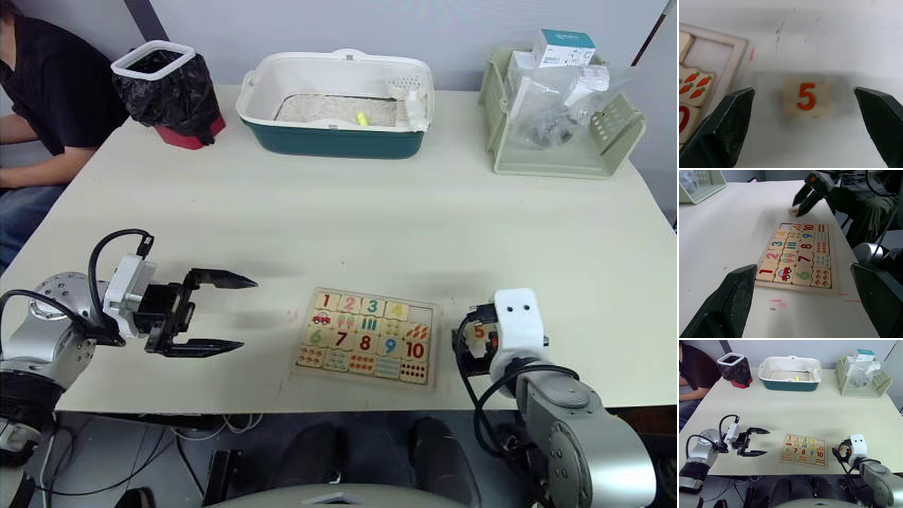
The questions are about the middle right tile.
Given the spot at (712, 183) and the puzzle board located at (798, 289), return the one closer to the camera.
puzzle board located at (798, 289)
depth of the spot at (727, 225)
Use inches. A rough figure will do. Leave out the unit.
14
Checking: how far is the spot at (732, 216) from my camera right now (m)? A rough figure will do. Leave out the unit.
0.39
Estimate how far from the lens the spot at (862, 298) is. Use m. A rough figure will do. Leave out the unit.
0.09
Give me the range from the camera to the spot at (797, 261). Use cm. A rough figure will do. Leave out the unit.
23
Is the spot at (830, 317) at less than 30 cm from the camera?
Yes.
